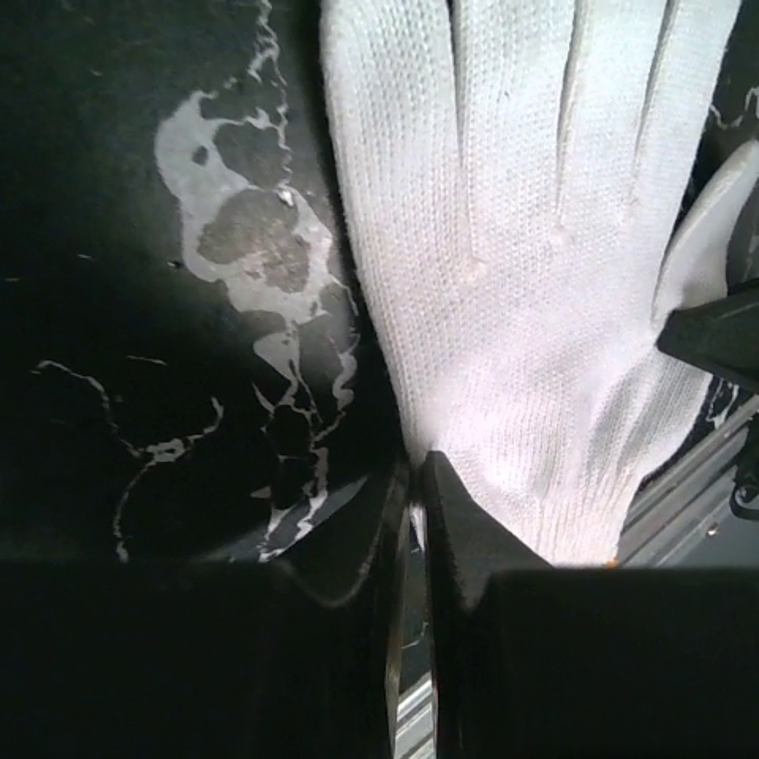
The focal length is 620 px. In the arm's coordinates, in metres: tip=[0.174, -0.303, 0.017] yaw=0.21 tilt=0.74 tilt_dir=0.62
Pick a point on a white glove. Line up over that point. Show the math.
White glove: pixel (516, 158)
Where the gripper would land: (403, 453)
Gap right in the picture ≈ 0.028 m
Gap up in the picture ≈ 0.067 m
Picture right, in the arm's axes = (cos(yaw), sin(yaw)) = (cos(0.21), sin(0.21)) = (0.978, 0.208)
Picture up, in the arm's axes = (-sin(yaw), cos(yaw)) = (-0.208, 0.978)
Move = gap right × picture right + gap up × picture up = 0.028 × (0.978, 0.208) + 0.067 × (-0.208, 0.978) = (0.013, 0.071) m
Goal = tip + move = (0.174, -0.303) + (0.013, 0.071) = (0.187, -0.232) m
Length of the move = √(0.013² + 0.071²) = 0.072 m
Lined up already (within 0.02 m)? 0.072 ≥ 0.02, so no
